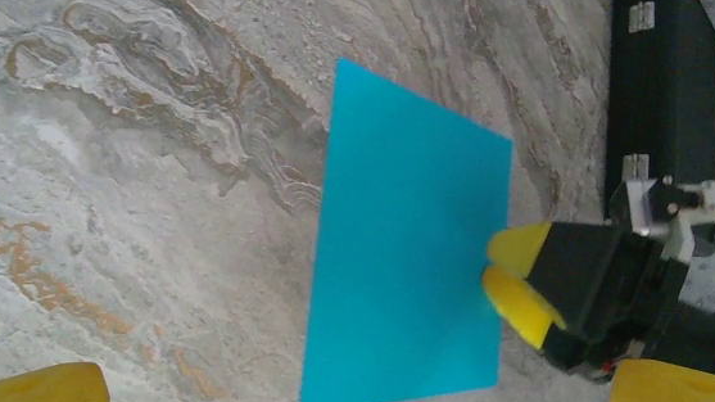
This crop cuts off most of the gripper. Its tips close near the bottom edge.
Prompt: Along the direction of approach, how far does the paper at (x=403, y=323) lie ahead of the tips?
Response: Roughly 17.7 centimeters.

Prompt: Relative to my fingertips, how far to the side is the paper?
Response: 3.0 centimeters to the right.

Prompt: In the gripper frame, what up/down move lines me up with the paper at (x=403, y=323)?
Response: 12.8 centimeters down.

